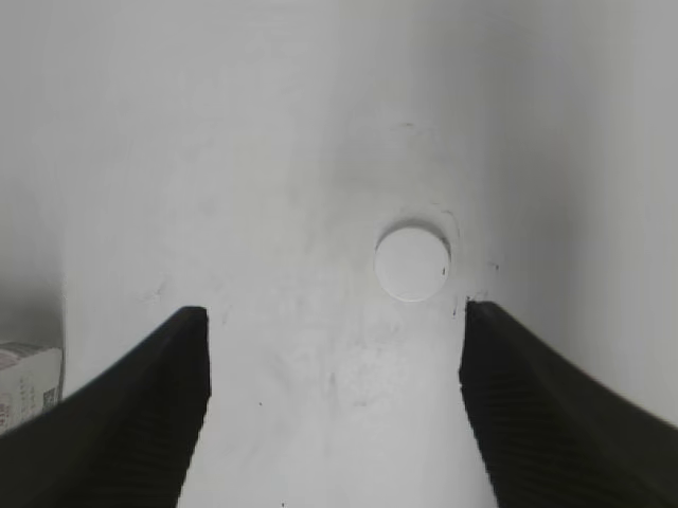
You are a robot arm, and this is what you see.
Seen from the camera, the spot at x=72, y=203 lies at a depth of 30 cm.
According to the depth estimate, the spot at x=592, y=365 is 26 cm from the camera.
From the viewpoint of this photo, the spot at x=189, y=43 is 28 cm away.
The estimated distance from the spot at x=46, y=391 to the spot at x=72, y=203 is 11 cm.
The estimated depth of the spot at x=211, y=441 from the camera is 30 cm.
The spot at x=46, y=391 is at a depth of 29 cm.
